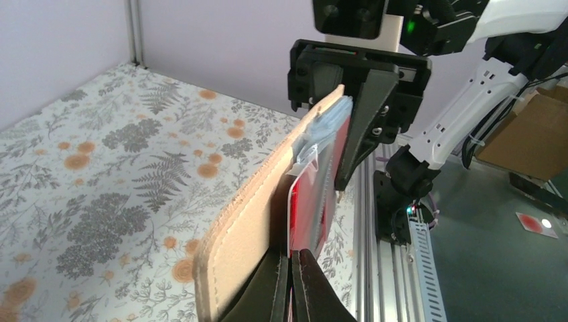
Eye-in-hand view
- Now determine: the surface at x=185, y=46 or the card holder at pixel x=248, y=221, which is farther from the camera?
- The farther one is the surface at x=185, y=46.
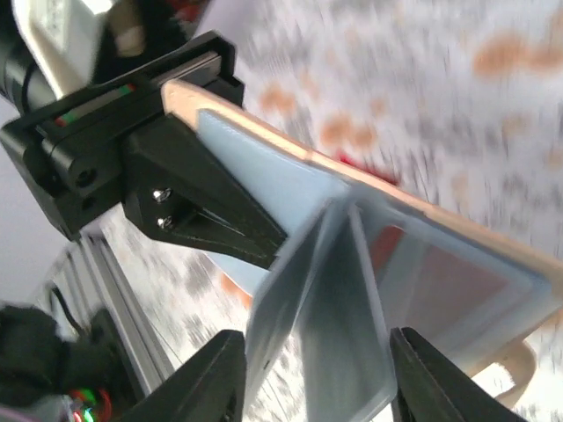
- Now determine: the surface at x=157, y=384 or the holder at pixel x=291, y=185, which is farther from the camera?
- The farther one is the surface at x=157, y=384.
